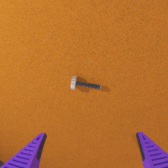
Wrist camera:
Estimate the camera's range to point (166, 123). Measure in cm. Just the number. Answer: 24.0
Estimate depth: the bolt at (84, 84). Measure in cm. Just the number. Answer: 20.2
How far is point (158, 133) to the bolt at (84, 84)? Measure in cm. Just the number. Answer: 23.4
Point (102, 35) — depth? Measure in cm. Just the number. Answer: 18.3
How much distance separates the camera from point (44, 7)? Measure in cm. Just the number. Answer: 17.1
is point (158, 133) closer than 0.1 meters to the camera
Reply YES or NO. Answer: NO
